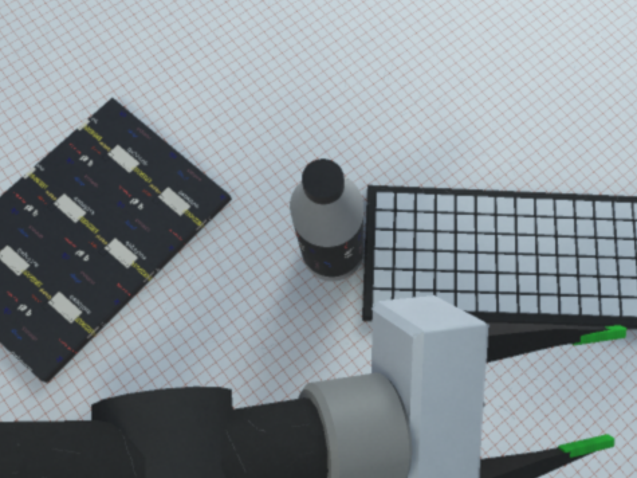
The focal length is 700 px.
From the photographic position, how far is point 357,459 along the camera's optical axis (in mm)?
332

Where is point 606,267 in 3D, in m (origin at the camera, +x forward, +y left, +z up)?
(0.622, -0.267, -0.026)

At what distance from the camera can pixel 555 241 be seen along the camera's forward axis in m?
0.636

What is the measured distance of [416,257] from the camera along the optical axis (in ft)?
2.089

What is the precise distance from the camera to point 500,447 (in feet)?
1.946

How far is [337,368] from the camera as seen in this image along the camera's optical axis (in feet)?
2.052

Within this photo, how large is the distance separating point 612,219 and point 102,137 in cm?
49.1

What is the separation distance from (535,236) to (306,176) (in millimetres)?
256

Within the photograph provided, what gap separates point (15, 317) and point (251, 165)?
0.245 metres

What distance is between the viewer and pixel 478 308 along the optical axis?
62.0 cm

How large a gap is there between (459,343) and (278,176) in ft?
1.245

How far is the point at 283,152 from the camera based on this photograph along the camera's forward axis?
2.287 ft

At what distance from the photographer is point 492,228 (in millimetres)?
641

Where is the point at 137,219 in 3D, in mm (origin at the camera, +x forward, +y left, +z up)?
(671, 163, 17)

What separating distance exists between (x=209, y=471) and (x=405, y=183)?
0.419 meters

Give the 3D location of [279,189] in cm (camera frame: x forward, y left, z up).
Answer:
(68.5, 3.6, 4.7)

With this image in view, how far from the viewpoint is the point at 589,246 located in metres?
0.630
